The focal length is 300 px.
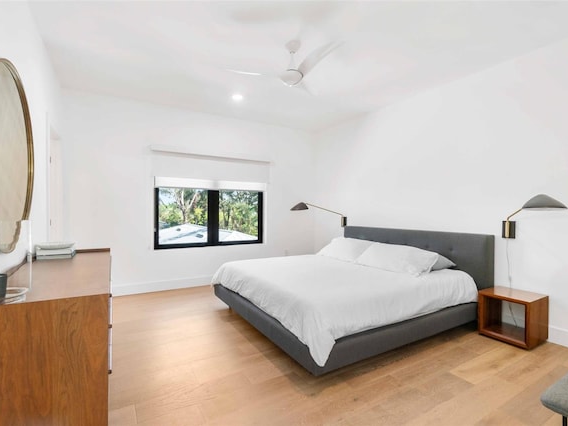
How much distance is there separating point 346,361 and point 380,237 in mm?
2310

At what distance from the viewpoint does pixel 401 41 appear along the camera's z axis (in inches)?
101

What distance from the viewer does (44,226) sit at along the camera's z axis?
2.66 meters

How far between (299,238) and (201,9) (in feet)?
13.1

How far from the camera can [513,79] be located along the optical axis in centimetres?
288

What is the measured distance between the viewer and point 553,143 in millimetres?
2633

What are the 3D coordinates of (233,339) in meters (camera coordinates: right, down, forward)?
(-0.46, 1.17, 2.74)

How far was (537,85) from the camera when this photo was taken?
8.93 feet

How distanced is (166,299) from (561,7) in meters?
4.77

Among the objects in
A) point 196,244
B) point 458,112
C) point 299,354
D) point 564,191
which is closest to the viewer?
point 299,354

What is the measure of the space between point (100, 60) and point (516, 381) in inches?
178

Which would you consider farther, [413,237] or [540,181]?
[413,237]

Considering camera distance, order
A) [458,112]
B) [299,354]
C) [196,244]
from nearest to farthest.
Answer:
[299,354] → [458,112] → [196,244]

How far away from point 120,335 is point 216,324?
88cm

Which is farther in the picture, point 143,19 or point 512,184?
point 512,184

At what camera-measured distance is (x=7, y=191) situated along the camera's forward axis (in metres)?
1.68

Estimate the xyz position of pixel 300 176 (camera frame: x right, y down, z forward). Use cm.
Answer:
(31, -68, 553)

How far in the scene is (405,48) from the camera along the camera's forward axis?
267 centimetres

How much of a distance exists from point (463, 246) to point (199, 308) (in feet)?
10.1

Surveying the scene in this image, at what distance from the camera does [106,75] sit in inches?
132

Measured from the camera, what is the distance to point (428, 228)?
3.66 metres

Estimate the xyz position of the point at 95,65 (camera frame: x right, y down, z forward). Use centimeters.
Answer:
(-195, -153, 312)

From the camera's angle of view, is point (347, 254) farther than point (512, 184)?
Yes
